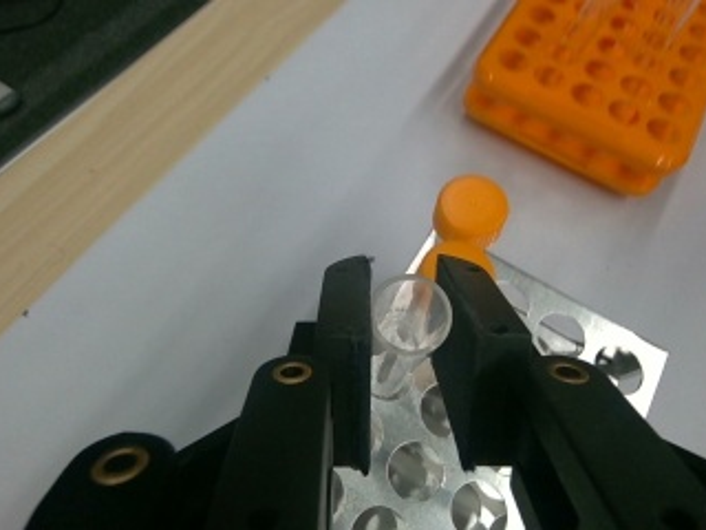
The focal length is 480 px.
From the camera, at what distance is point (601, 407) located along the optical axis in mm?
63

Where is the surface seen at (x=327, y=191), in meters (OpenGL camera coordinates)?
(-0.015, 0.044, -0.285)

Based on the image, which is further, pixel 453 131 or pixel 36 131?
pixel 36 131

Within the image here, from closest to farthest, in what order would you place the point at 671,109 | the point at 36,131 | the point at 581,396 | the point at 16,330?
1. the point at 581,396
2. the point at 16,330
3. the point at 671,109
4. the point at 36,131

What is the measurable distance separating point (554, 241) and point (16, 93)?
1283 mm

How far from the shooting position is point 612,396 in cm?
6.6

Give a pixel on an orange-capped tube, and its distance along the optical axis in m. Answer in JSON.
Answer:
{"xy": [471, 213], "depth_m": 0.138}

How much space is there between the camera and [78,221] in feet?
0.964

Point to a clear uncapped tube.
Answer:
(411, 314)

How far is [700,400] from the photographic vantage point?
246 millimetres

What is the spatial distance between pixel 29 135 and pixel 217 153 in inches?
41.79

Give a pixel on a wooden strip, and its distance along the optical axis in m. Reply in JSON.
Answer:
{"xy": [56, 210], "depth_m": 0.296}

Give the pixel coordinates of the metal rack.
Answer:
(596, 354)

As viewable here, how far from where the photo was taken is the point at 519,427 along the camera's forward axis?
76 mm

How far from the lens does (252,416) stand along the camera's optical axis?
63 mm

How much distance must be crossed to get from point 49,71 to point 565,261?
4.363ft

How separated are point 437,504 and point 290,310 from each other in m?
0.129

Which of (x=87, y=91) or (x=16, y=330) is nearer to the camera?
(x=16, y=330)

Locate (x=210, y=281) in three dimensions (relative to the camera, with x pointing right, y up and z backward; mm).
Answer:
(-77, -9, -259)

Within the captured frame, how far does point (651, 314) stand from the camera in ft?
0.866

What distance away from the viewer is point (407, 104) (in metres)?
0.314
